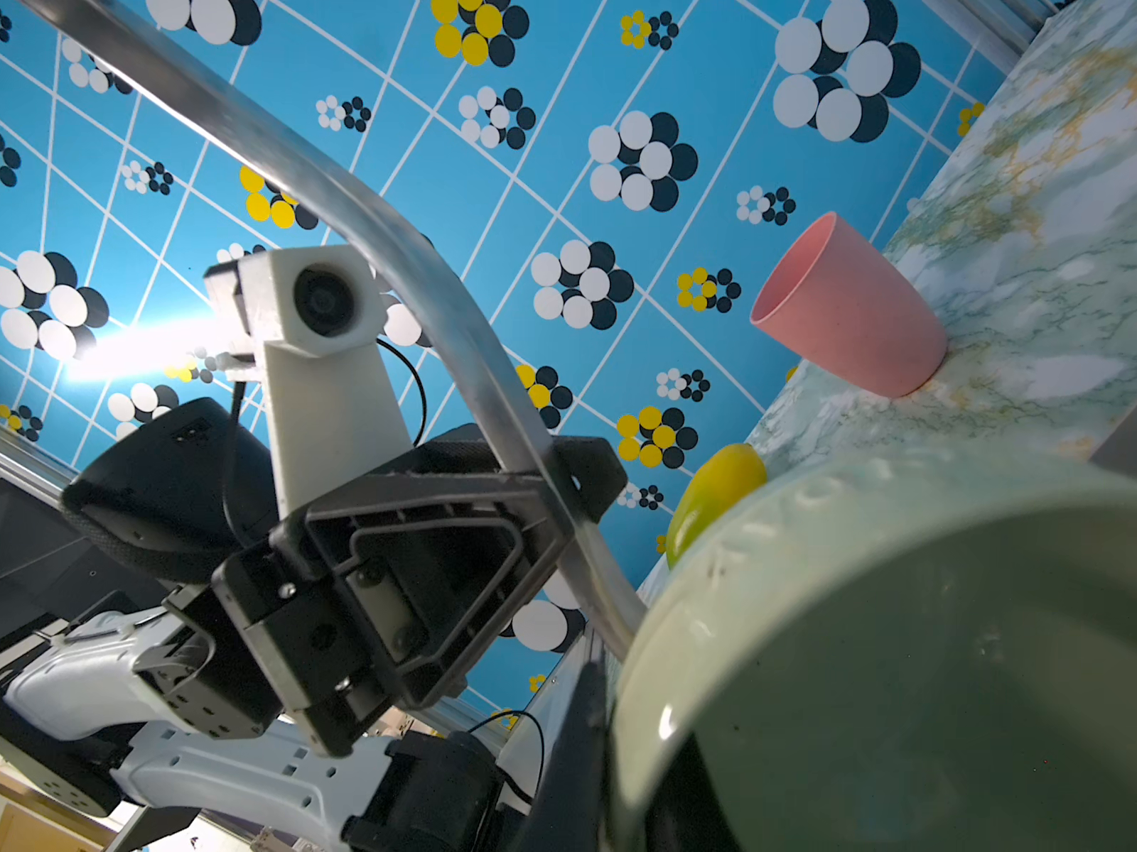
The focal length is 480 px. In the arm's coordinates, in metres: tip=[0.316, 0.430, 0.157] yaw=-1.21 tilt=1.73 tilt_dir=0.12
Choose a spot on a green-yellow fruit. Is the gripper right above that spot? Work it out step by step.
Green-yellow fruit: at (730, 474)
Where the gripper would land: below the picture
Error right in the picture ≈ 0.022 m
Error up in the picture ≈ 0.291 m
Picture right, in the arm's axes = (cos(yaw), sin(yaw)) = (cos(-1.21), sin(-1.21)) = (0.353, -0.936)
Picture up, in the arm's axes = (-sin(yaw), cos(yaw)) = (0.936, 0.353)
Move = error right * picture right + error up * picture up = 0.022 * (0.353, -0.936) + 0.291 * (0.936, 0.353) = (0.280, 0.082) m
Target = tip + move = (0.316, 0.430) + (0.280, 0.082) = (0.596, 0.512) m
Length of the move = sqrt(0.280^2 + 0.082^2) = 0.292 m
Lined up (within 0.02 m)? 0.292 >= 0.02, so no
